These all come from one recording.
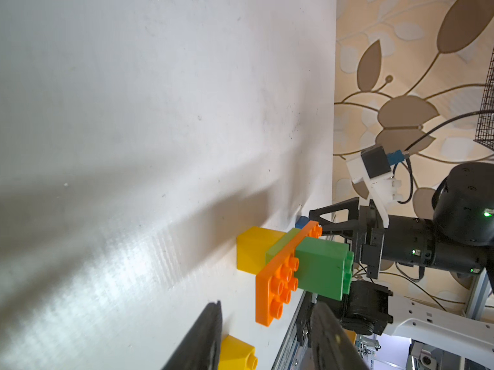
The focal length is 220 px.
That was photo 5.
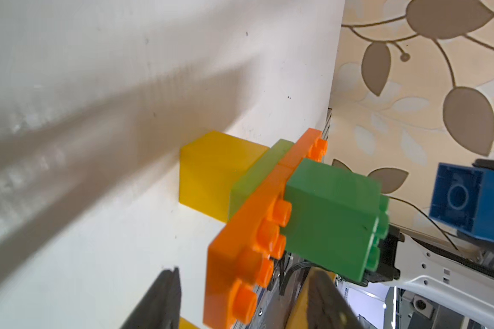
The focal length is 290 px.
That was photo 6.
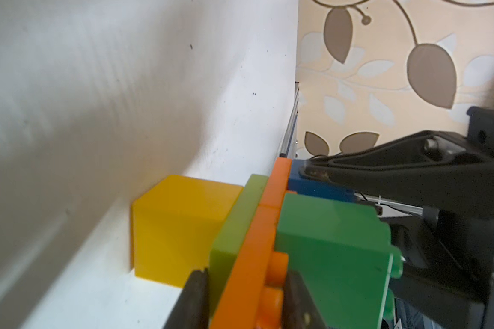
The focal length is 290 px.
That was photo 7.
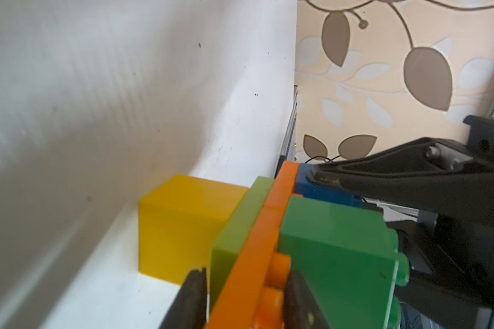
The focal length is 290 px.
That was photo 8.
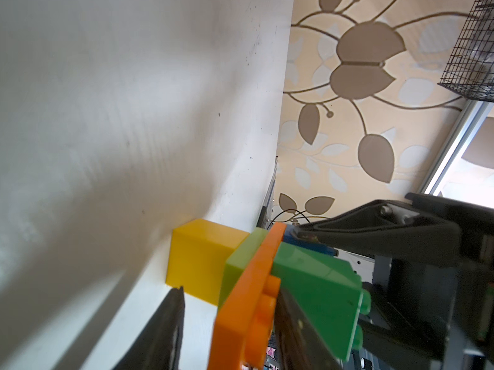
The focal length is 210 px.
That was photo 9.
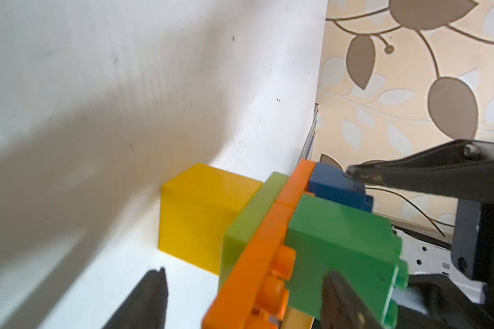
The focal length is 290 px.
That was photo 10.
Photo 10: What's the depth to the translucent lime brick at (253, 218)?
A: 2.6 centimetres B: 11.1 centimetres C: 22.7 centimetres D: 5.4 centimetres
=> B
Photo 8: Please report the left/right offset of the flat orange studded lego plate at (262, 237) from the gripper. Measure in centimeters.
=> 0.6 centimetres right
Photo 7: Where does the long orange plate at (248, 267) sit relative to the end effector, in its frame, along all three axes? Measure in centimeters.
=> 0.1 centimetres right; 1.8 centimetres up; 0.8 centimetres back
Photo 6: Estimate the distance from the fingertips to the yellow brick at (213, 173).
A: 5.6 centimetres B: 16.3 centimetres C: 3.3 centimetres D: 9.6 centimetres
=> A
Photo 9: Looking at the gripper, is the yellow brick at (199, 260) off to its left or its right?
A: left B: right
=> A
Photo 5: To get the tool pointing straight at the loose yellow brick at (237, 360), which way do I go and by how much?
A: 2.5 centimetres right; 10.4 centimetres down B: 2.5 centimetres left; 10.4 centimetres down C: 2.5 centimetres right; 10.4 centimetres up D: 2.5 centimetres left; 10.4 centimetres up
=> B
